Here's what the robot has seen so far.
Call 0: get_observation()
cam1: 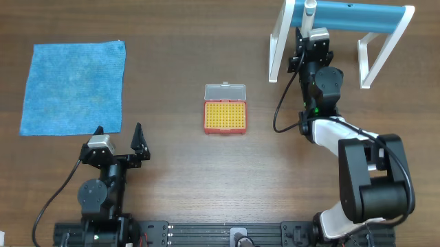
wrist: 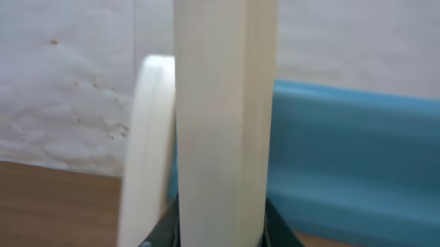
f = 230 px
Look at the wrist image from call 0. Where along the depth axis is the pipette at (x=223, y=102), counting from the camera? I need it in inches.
2.1
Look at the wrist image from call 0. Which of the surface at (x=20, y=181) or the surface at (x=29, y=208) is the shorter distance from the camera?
surface at (x=29, y=208)
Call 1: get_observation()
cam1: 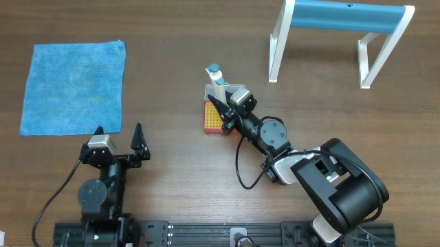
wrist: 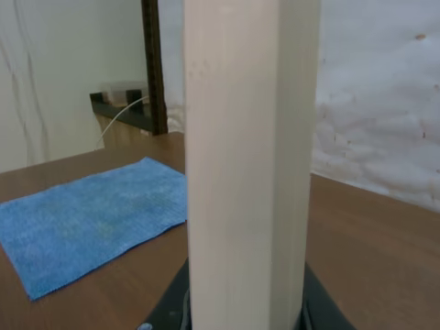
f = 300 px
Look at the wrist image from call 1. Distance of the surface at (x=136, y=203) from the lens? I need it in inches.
20.5
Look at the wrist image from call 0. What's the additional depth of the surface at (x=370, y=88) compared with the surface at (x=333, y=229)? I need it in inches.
9.6
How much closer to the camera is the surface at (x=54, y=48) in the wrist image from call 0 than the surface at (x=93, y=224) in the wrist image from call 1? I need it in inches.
3.5
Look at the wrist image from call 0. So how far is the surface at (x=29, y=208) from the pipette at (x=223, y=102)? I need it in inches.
18.3
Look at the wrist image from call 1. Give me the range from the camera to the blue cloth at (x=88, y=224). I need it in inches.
18.3
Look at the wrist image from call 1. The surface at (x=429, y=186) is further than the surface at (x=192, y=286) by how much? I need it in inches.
14.4
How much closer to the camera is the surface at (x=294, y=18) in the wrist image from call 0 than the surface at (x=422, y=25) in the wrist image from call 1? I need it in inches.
2.4
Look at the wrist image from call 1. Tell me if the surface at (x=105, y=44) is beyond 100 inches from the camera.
no
